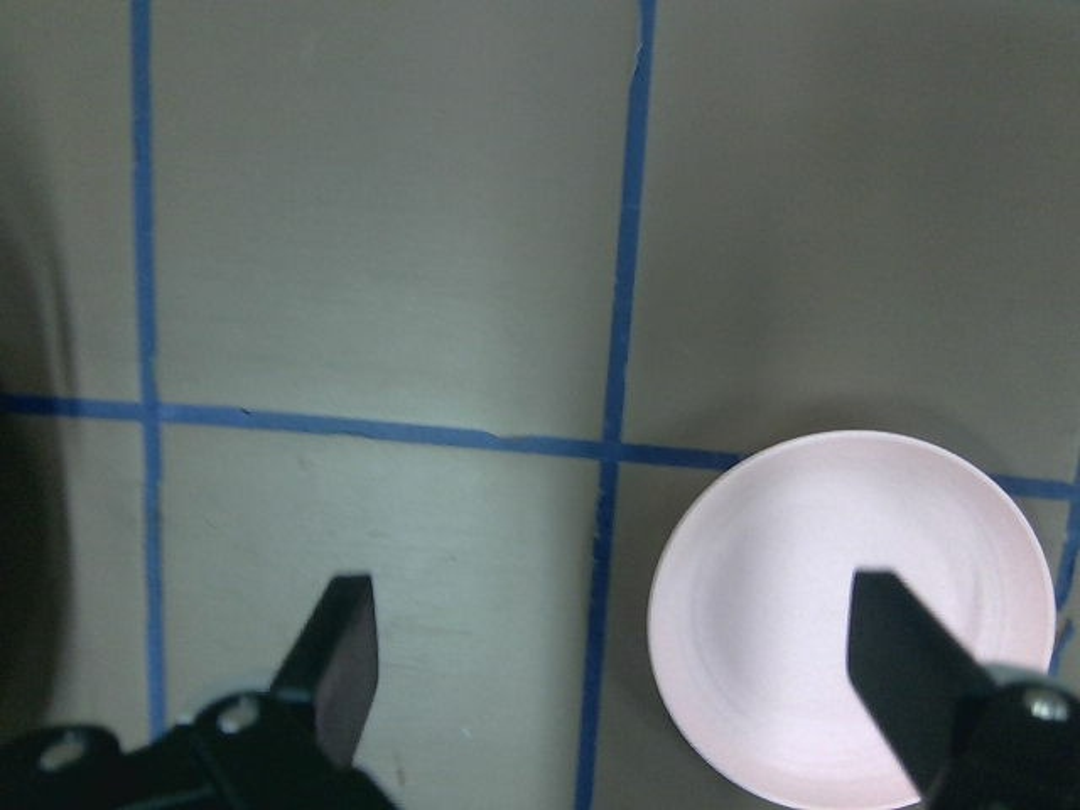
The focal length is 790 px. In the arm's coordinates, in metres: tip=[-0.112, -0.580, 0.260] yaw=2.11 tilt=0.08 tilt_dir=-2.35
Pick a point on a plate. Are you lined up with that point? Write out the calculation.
Plate: pixel (751, 583)
Going straight down, the gripper lands at: (597, 416)
Error right in the picture ≈ 0.078 m
Error up in the picture ≈ -0.086 m
Picture right, in the arm's axes = (cos(yaw), sin(yaw)) = (cos(2.11), sin(2.11)) = (-0.513, 0.858)
Picture up, in the arm's axes = (-sin(yaw), cos(yaw)) = (-0.858, -0.513)
Move = error right × picture right + error up × picture up = 0.078 × (-0.513, 0.858) + (-0.086) × (-0.858, -0.513) = (0.034, 0.111) m
Target = tip + move = (-0.112, -0.580) + (0.034, 0.111) = (-0.078, -0.469) m
Length of the move = √(0.034² + 0.111²) = 0.116 m
Lined up (within 0.02 m)? 0.116 ≥ 0.02, so no
